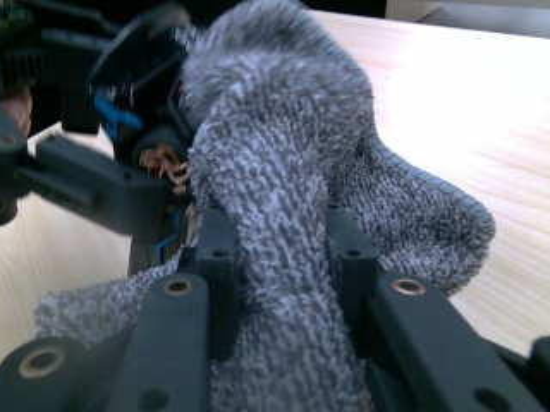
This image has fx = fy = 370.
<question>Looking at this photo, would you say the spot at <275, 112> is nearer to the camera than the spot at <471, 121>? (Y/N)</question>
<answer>Y</answer>
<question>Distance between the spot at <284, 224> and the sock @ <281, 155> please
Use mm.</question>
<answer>16 millimetres</answer>
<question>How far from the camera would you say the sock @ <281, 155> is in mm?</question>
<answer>86 millimetres</answer>
